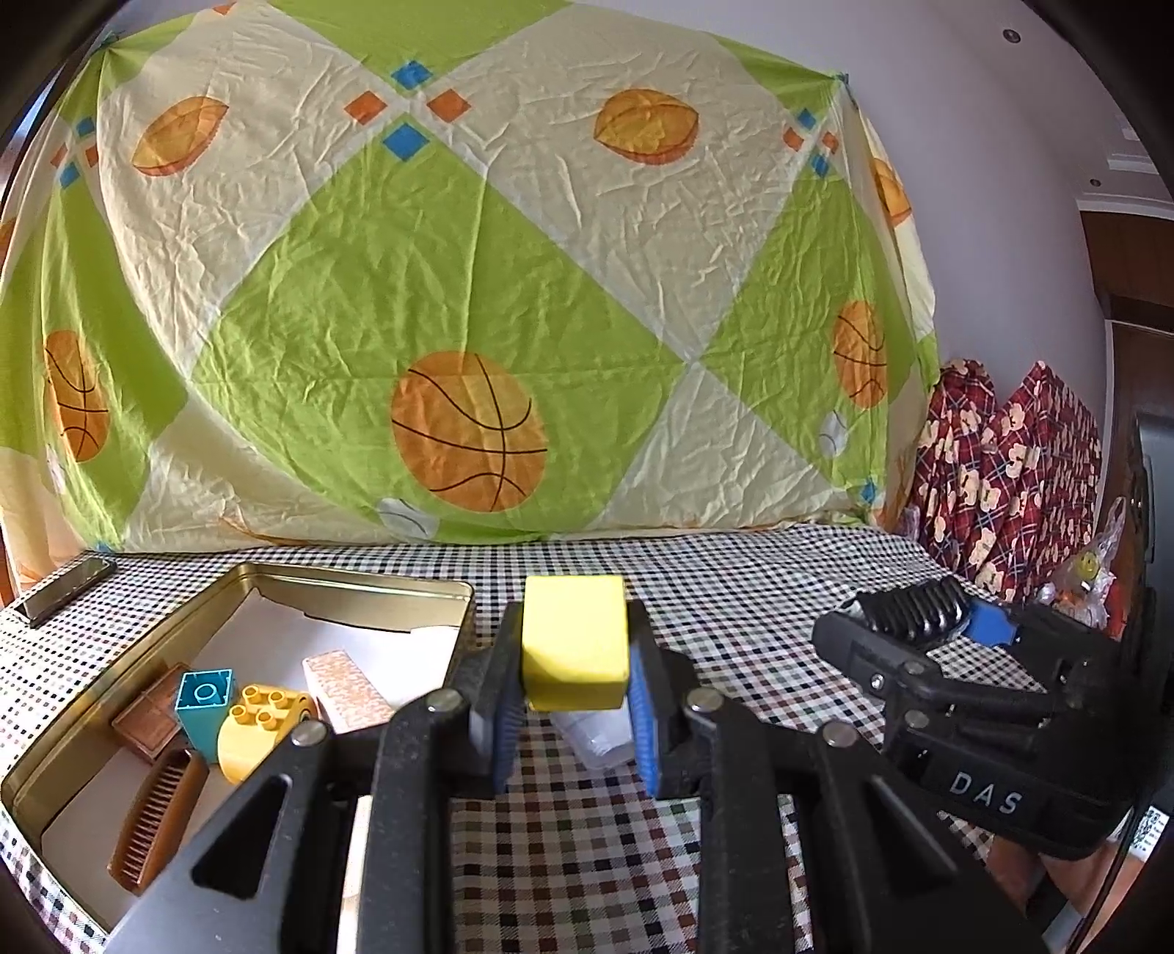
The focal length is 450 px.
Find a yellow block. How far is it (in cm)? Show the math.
Pixel: (572, 617)
Edges: (522, 643), (627, 643)
Size in the image = 627 − 522 = 105 px
Real size ≈ 2.4 cm
Depth = focal length × real size / size in the image = 450 × 2.4 / 105 = 10.3 cm
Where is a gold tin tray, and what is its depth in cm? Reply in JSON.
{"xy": [340, 591], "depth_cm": 29.4}
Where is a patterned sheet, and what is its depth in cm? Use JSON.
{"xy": [572, 862], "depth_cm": 14.5}
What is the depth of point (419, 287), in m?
0.369
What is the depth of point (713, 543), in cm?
51.4
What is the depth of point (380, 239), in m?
0.345
